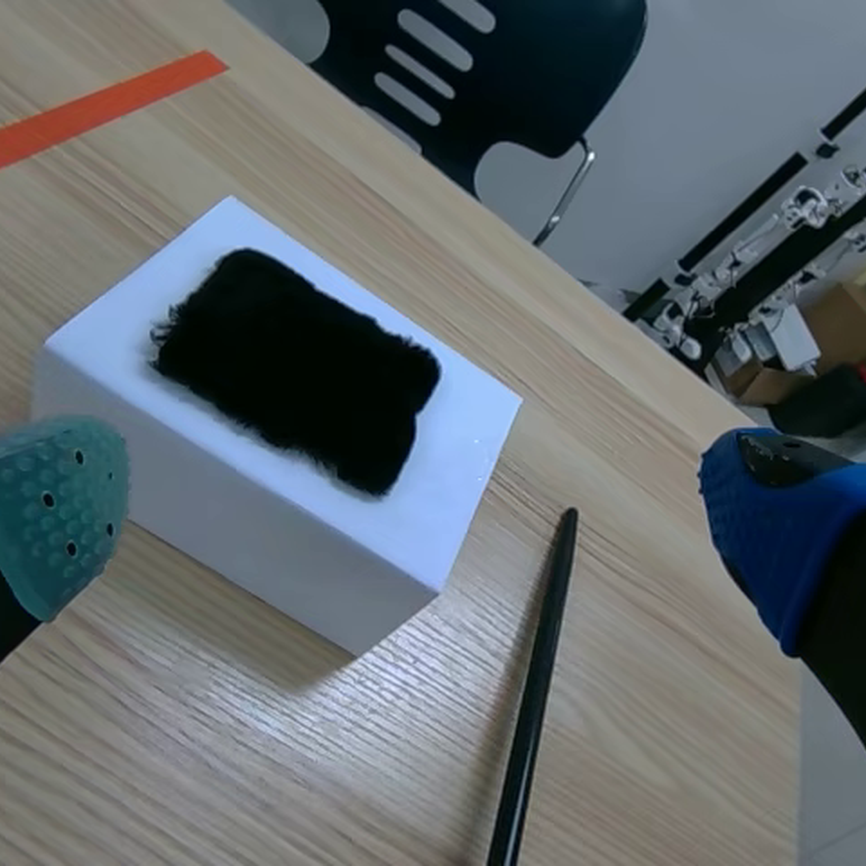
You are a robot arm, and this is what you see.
Q1. Would you say the white box or the thin black rod located at (x=533, y=704) is farther from the camera?
A1. The thin black rod.

Q2. For a two-finger grasp, how wide is the white box?
A2. 14.7 centimeters.

